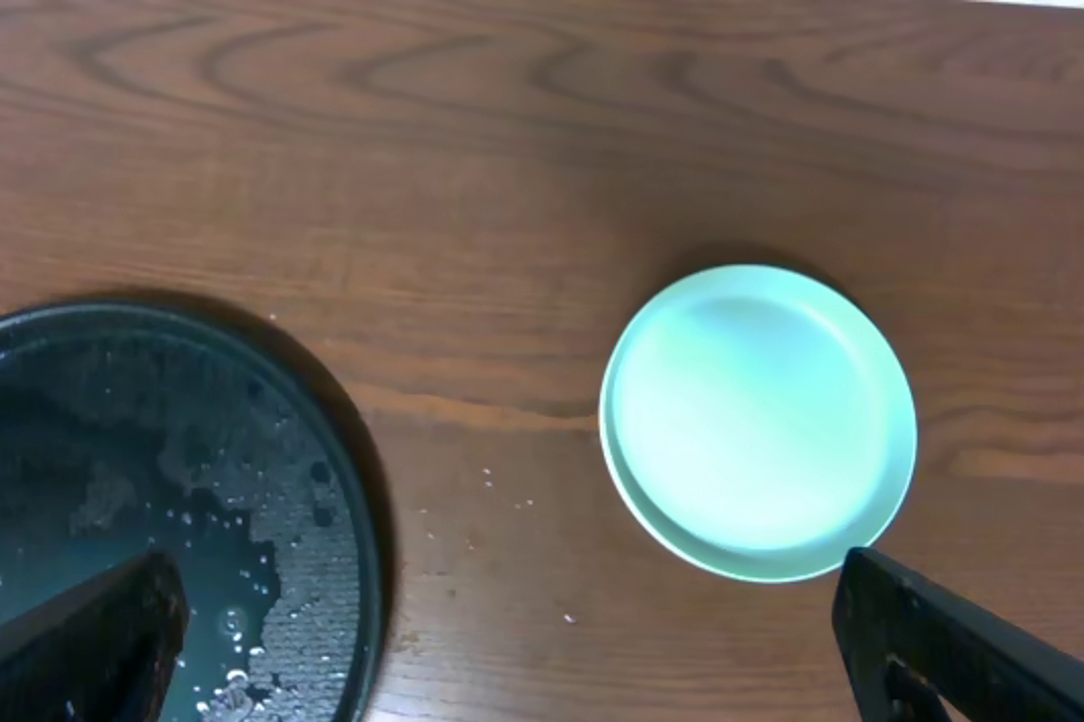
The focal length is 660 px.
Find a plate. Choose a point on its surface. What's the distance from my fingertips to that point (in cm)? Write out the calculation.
Where the fingertips would meet: pixel (497, 606), depth: about 9.5 cm
Plate: pixel (755, 397), depth: about 41.0 cm
Ahead = object depth - fingertip depth = 41.0 - 9.5 = 31.5 cm
Right of the fingertips: about 16.0 cm
Down from the fingertips: about -1.4 cm
Distance = sqrt(ahead^2 + right^2 + down^2) = sqrt(31.5^2 + 16.0^2 + (-1.4)^2) = 35.4 cm
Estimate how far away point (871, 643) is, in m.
0.086
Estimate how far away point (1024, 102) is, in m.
0.468
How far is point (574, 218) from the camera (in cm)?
44.7
